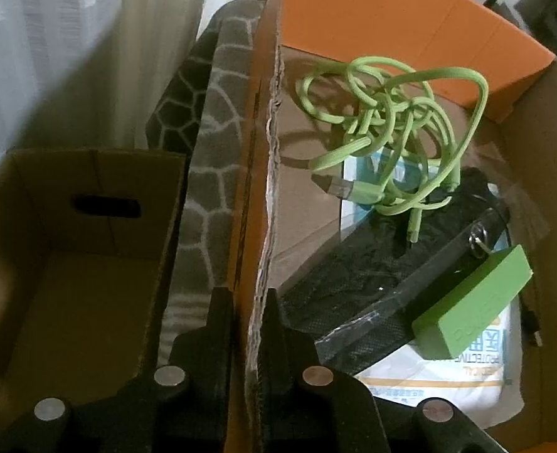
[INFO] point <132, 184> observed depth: 348 mm.
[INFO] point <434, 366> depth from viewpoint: 188 mm.
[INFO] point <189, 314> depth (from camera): 169 mm.
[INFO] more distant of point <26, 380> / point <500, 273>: Point <26, 380>.
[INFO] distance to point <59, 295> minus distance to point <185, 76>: 78 mm.
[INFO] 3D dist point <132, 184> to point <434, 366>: 300 mm.
